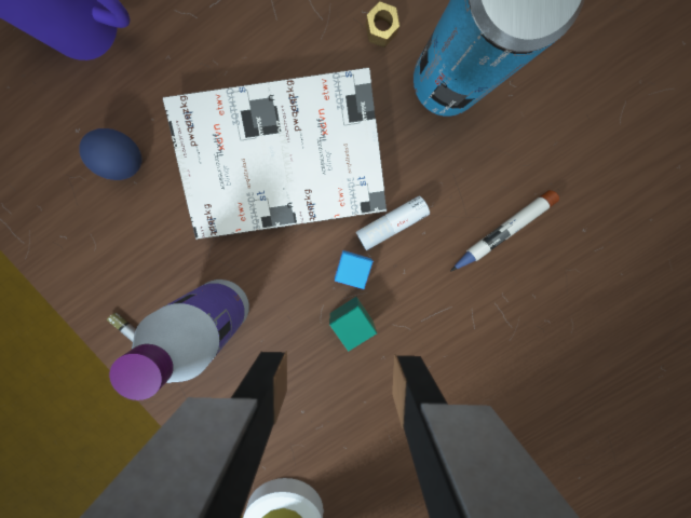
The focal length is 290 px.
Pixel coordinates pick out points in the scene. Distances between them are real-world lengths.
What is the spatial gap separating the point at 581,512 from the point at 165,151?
2.053ft

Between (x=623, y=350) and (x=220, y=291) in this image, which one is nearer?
(x=220, y=291)

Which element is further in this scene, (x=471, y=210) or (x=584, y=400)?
(x=584, y=400)

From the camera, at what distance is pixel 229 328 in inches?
9.78

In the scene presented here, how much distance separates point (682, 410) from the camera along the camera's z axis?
13.43 inches

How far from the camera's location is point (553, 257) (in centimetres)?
30.6

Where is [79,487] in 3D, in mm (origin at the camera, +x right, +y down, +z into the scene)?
(-1140, 978, 1251)

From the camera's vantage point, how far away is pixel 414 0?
0.26m

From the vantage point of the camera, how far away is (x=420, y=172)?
0.29 meters

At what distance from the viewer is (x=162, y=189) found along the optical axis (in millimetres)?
283

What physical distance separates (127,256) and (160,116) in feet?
0.46

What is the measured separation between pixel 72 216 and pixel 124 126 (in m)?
0.10

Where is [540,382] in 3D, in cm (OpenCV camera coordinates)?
(22.0, 13.9, 32.9)

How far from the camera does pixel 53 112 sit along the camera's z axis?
10.58 inches

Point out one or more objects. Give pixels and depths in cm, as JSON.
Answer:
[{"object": "bottle", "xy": [179, 339], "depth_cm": 19.6}, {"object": "marker", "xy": [507, 228], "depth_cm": 28.6}, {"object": "book", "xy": [278, 152], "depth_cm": 25.9}, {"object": "battery", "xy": [393, 222], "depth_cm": 27.4}, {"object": "ball", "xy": [110, 153], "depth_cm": 23.9}, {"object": "can", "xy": [485, 48], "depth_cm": 17.0}]

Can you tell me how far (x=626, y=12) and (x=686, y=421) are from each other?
448 mm

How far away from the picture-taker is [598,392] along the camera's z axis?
1.095ft

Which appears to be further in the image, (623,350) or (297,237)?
(623,350)
